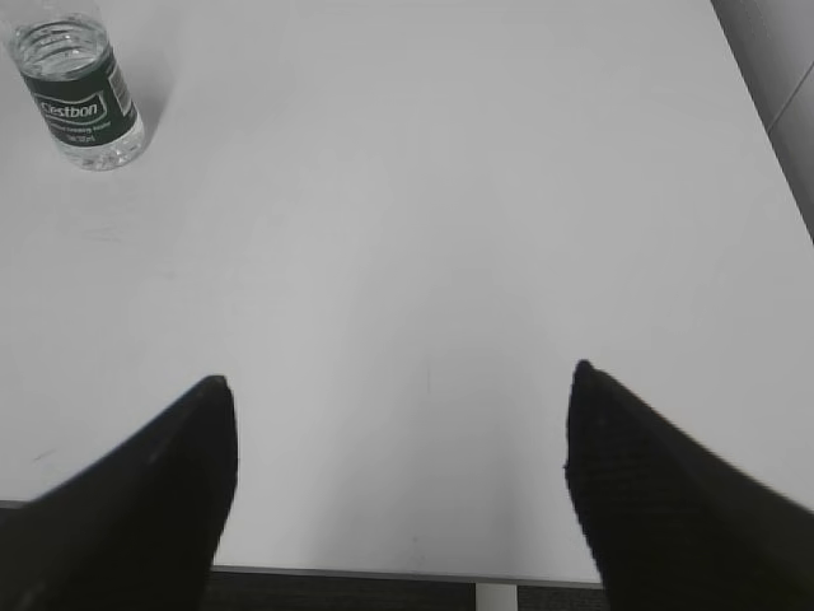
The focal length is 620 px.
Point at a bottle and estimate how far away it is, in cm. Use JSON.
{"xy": [79, 91], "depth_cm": 38.0}
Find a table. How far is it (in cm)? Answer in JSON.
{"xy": [419, 229], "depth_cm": 42.9}
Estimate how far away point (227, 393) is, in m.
0.11
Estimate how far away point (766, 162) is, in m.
0.50
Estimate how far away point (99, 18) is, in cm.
38.6
